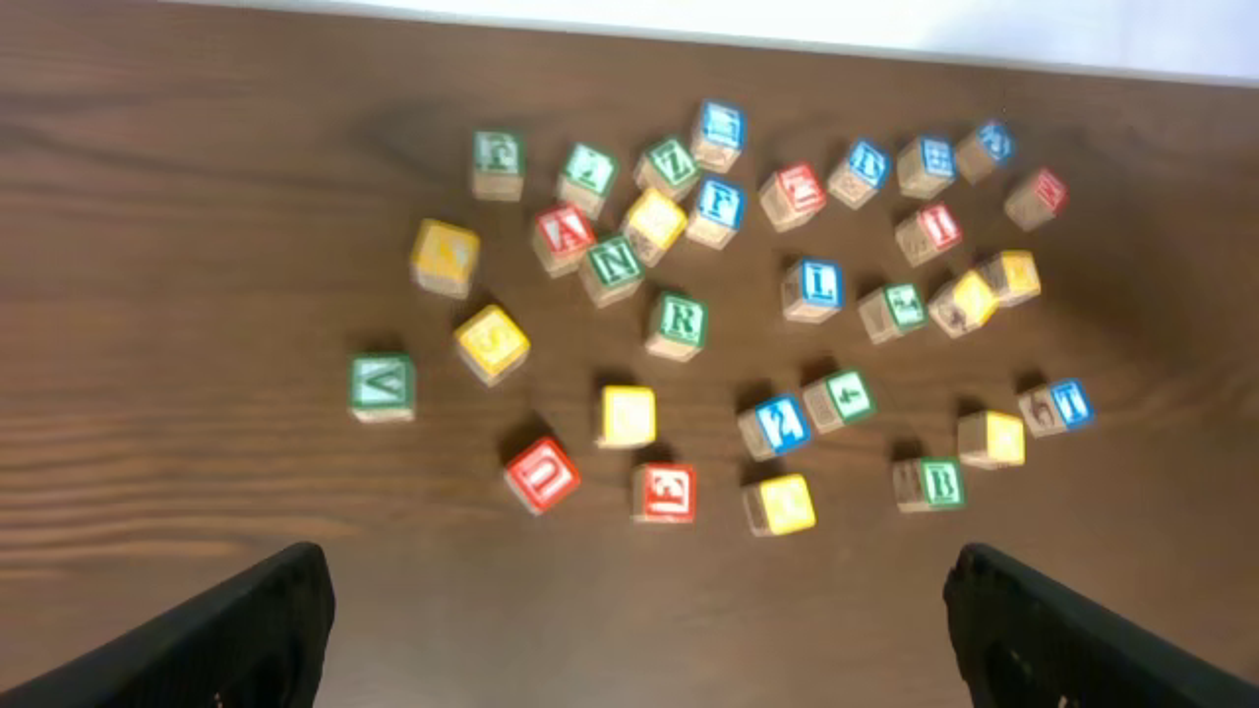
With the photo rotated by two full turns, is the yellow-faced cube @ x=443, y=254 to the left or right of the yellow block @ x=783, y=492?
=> left
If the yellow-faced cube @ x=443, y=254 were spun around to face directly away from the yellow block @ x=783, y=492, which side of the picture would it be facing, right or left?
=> left
